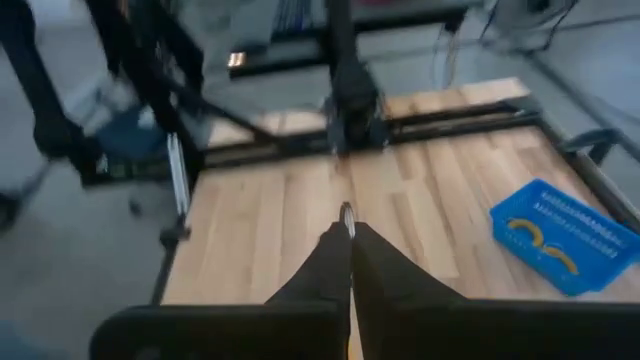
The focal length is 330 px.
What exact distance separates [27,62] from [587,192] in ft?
3.257

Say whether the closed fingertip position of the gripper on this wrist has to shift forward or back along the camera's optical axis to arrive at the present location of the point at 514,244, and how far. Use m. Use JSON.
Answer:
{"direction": "forward", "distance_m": 0.359}

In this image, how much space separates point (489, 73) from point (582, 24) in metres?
1.070

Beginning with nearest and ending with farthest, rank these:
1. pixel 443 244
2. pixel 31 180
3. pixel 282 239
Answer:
pixel 443 244 < pixel 282 239 < pixel 31 180

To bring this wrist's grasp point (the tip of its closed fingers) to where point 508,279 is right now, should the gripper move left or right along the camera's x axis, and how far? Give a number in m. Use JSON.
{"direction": "right", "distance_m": 0.263}

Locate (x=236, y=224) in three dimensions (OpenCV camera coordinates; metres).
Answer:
(-0.151, 0.080, 0.609)

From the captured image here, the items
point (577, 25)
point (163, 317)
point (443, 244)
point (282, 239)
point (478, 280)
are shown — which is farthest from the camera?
point (577, 25)

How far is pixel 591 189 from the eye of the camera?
537 mm

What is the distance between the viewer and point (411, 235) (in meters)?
0.533

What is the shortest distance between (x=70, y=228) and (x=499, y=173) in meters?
2.221

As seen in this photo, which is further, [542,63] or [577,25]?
[577,25]

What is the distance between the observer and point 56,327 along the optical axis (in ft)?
4.779

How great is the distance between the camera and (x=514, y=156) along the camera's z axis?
616 millimetres

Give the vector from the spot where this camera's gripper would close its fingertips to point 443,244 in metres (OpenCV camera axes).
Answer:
(0.190, 0.081, 0.404)

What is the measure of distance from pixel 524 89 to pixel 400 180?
399 millimetres

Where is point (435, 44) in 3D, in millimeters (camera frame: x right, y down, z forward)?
(991, -1150, 2694)

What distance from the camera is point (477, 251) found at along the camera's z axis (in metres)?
0.496

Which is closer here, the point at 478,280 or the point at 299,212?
the point at 478,280

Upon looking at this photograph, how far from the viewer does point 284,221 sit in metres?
0.595

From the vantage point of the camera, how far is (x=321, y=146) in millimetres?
700

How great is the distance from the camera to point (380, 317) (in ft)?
0.224

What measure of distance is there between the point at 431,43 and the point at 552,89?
1022 mm

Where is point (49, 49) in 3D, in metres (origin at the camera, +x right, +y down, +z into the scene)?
(-3.228, -1.602, 3.877)

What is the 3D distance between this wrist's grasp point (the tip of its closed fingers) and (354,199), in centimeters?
49.9

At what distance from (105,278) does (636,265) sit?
1922mm

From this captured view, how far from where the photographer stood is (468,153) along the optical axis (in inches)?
25.19
